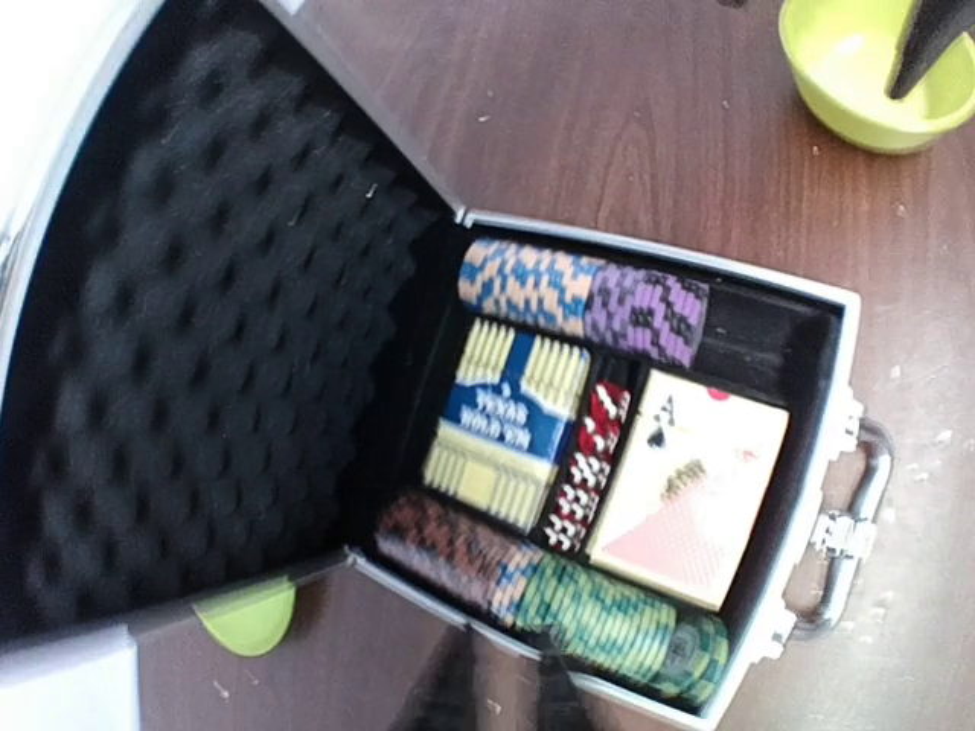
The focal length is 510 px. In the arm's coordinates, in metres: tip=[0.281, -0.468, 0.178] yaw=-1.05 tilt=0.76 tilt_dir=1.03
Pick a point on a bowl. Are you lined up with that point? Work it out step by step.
Bowl: at (841, 44)
Where the gripper would land, going straight down: (635, 559)
Offset right in the image ≈ 0.153 m
Offset up in the image ≈ 0.270 m
Image right, in the arm's axes = (cos(yaw), sin(yaw)) = (cos(-1.05), sin(-1.05)) = (0.498, -0.867)
Image up, in the arm's axes = (-sin(yaw), cos(yaw)) = (0.867, 0.498)
Move = offset right × image right + offset up × image up = 0.153 × (0.498, -0.867) + 0.270 × (0.867, 0.498) = (0.310, 0.002) m
Goal = tip + move = (0.281, -0.468) + (0.310, 0.002) = (0.591, -0.466) m
Length of the move = √(0.310² + 0.002²) = 0.310 m
Lined up (within 0.02 m)? 0.310 ≥ 0.02, so no
